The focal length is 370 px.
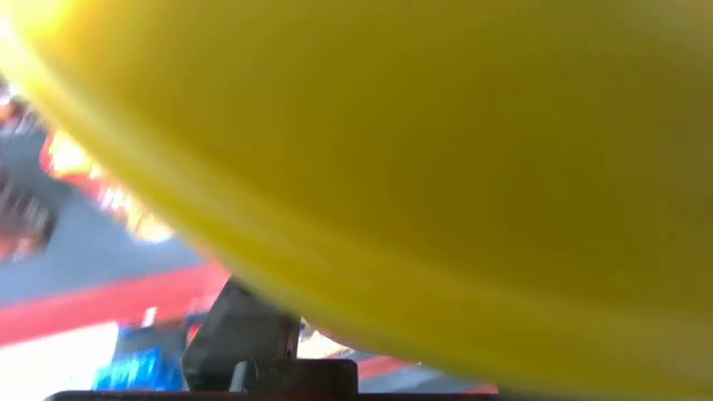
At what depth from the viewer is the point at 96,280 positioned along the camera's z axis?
0.299 metres

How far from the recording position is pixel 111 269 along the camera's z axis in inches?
11.90

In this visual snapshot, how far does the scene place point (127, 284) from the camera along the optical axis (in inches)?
11.98

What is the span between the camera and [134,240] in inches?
12.41

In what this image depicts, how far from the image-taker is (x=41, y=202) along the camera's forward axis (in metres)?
0.319

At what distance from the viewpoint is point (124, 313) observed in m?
0.307

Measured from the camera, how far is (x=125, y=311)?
0.307 m
